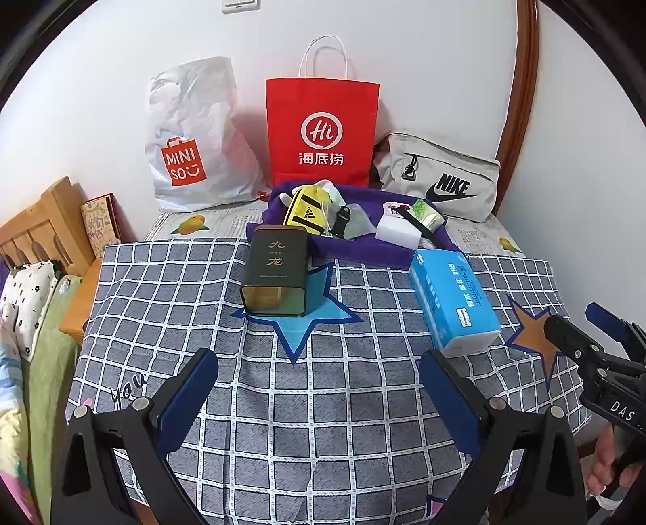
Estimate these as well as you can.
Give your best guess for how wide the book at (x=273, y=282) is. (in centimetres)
7.7 centimeters

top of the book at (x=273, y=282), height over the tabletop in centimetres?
6.0 centimeters

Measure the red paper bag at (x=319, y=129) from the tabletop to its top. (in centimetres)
25.8 centimeters

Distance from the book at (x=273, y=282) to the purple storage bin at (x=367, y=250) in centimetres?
16.8 centimeters

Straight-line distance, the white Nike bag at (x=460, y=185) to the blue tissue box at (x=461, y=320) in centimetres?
39.1 centimeters

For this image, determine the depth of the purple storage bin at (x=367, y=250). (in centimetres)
38.1 centimeters

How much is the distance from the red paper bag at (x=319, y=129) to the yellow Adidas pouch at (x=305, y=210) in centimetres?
18.7 centimeters

